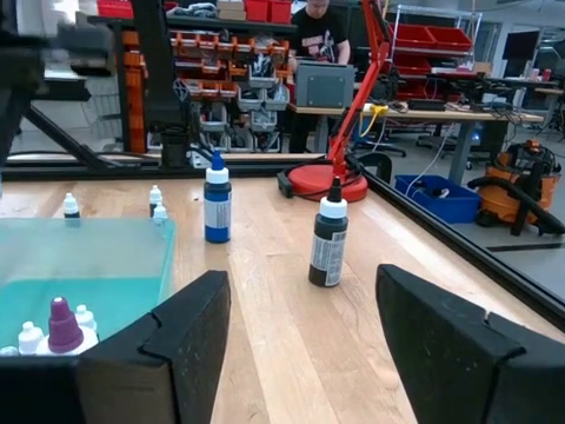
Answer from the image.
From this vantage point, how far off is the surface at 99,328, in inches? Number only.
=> 12.7
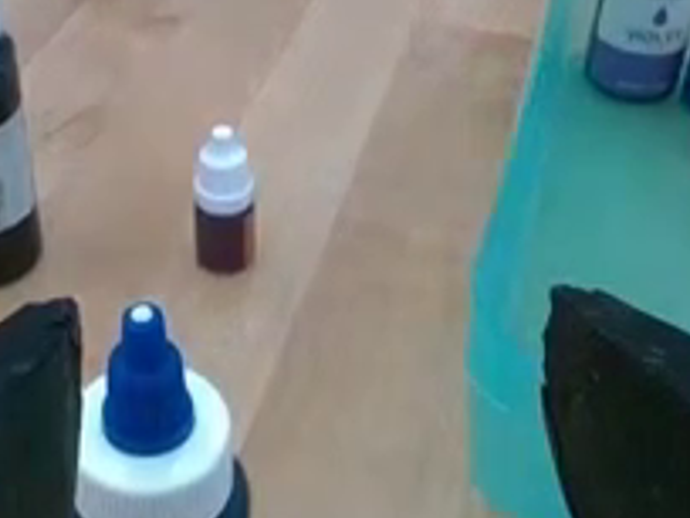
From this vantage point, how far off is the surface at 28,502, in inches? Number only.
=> 3.3
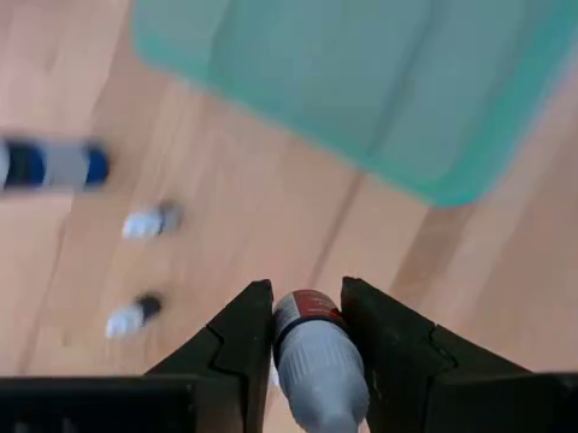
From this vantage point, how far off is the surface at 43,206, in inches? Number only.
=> 12.0
